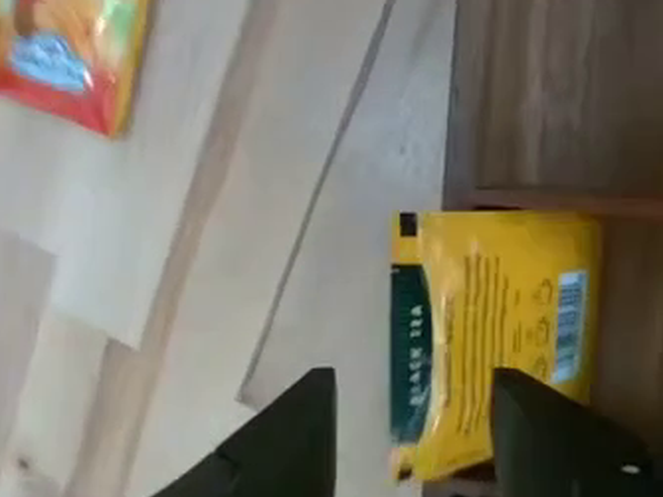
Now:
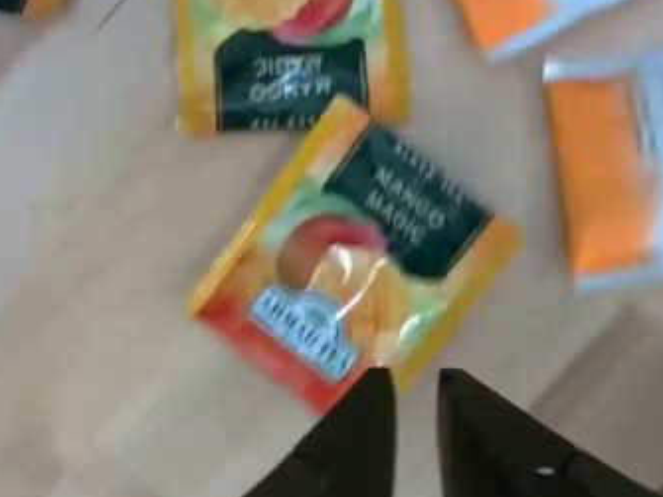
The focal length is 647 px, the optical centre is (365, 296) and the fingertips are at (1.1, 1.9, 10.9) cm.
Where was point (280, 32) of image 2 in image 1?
out of view
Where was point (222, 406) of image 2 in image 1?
[28, 150]
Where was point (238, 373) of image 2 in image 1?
[28, 119]
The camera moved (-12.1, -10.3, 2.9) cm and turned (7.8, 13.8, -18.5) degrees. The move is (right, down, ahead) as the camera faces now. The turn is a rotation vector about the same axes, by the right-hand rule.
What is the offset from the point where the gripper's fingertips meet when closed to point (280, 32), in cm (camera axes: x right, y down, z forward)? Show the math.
In image 1: out of view, so can't triangulate
Depth ≈ 18.1 cm
Right of the camera = (x - centre x) * depth / focal length = (280 - 365) * 18.1 / 647 = -2.4 cm
Down from the camera = (y - centre y) * depth / focal length = (32 - 296) * 18.1 / 647 = -7.4 cm
Offset = (right, down, depth) - fingertips = (-2.4, -7.4, 18.1) - (1.1, 1.9, 10.9) = (-3.5, -9.3, 7.2) cm
Is that point where the fingertips would close? no
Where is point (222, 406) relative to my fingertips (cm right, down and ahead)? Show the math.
In image 1: (28, 150)
Lens distortion: small
Without the rotation = (28, 150) rotated by (-7.8, -13.8, 18.5) degrees = (-120, 85)
Shift in x = -120 - 222 = -342 px
Pixels from centre = -120 - 365 = -485 px
Depth = (focal length * move right - pixels from centre * move ahead) / shift = (647 * (-12.1) - (-485) * 2.9) / (-342) = (-7828.7 - (-1406.5)) / (-342) = -6422.2 / (-342) = 18.8 cm
Right of the camera = (x - centre x) * depth / focal length = (222 - 365) * 18.8 / 647 = -4.2 cm
Down from the camera = (y - centre y) * depth / focal length = (406 - 296) * 18.8 / 647 = 3.2 cm
Offset = (right, down, depth) - fingertips = (-4.2, 3.2, 18.8) - (1.1, 1.9, 10.9) = (-5.3, 1.3, 7.9) cm
Is that point where the fingertips would close? no
